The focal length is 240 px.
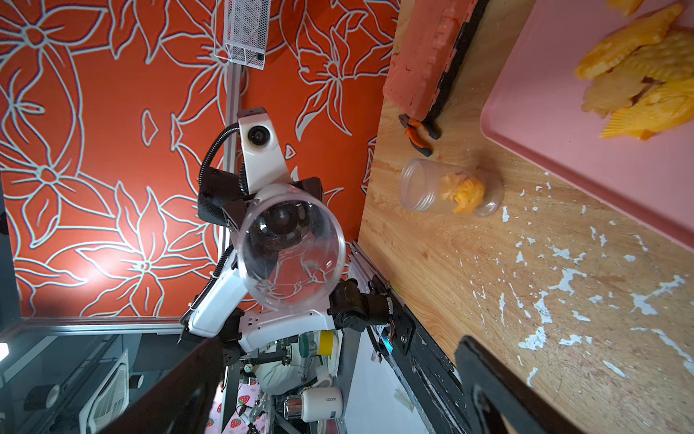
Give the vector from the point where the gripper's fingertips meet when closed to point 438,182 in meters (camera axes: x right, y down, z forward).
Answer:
(0.121, -0.084, 0.202)

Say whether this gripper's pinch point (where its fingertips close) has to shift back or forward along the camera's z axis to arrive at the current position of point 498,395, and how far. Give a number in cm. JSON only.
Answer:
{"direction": "back", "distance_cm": 2.3}

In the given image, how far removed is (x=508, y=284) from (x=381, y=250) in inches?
14.06

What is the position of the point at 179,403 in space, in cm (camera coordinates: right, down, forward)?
(-4.7, 5.2, 7.1)

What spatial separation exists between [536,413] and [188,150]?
0.80 metres

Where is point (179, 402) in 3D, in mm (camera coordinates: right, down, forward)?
(-47, 52, 71)

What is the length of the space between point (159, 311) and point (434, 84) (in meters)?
0.94

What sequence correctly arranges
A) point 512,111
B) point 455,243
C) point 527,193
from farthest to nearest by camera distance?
1. point 455,243
2. point 512,111
3. point 527,193

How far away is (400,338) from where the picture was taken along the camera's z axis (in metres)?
0.51

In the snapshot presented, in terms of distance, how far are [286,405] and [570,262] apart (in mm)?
858

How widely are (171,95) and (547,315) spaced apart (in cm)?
84.9

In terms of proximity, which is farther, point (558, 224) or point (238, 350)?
point (238, 350)

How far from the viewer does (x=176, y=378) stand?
72 millimetres

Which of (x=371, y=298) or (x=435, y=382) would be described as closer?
(x=435, y=382)

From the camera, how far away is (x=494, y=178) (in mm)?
340

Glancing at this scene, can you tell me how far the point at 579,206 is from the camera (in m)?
0.24

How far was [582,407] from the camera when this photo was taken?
0.23m

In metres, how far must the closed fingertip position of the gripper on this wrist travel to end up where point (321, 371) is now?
0.98

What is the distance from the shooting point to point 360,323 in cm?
53.2

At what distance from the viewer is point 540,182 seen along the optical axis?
0.28 metres

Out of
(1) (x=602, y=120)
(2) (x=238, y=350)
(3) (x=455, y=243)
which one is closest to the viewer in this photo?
(1) (x=602, y=120)

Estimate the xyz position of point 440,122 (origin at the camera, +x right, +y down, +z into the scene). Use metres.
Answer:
(0.193, -0.160, 0.466)

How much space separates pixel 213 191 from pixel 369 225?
498mm

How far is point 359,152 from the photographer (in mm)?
797

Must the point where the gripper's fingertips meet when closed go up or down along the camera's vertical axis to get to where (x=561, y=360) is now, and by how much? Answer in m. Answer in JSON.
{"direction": "down", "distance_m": 0.090}

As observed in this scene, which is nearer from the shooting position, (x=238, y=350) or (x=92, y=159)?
(x=238, y=350)

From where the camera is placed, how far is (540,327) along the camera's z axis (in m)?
0.27
